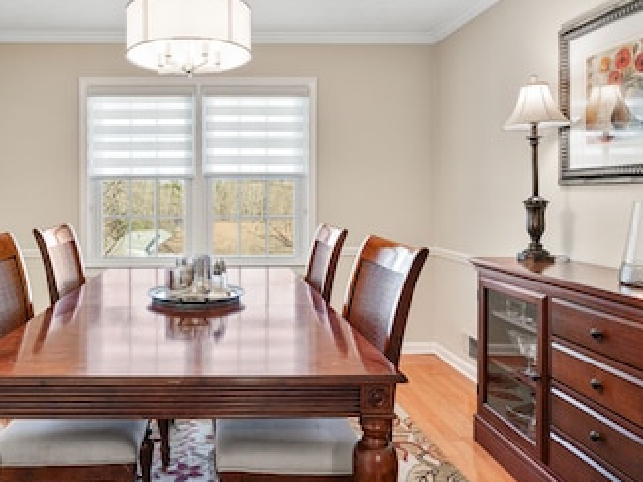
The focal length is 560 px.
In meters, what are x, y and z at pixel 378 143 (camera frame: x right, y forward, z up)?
(0.41, 4.46, 0.78)

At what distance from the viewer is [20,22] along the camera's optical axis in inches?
144

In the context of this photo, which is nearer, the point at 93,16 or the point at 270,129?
the point at 93,16

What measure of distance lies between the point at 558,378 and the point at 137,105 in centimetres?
328

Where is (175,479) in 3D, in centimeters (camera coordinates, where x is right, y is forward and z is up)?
(-65, 242, -103)

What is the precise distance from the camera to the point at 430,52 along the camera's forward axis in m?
4.49

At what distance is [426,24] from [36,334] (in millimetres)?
3655

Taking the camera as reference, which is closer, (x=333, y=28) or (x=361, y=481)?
(x=361, y=481)

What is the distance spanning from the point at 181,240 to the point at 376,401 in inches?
124

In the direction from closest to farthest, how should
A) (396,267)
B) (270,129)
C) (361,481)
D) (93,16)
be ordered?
(361,481) → (396,267) → (93,16) → (270,129)

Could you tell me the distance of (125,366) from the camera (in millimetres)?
1343

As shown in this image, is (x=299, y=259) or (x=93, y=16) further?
(x=299, y=259)

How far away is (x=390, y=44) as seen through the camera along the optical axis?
4.42m

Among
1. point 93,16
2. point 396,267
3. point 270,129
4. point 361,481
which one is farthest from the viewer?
point 270,129

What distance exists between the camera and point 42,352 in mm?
1413

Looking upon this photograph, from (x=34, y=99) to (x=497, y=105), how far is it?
328 centimetres

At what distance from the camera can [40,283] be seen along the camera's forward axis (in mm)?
4121

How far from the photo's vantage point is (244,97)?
4.24 metres

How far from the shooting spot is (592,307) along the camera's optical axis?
2.18 meters

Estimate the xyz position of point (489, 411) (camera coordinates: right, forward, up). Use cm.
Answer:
(77, 296, -82)

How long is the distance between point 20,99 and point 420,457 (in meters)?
3.61

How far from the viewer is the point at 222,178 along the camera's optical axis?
14.1 feet

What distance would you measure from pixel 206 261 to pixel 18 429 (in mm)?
918
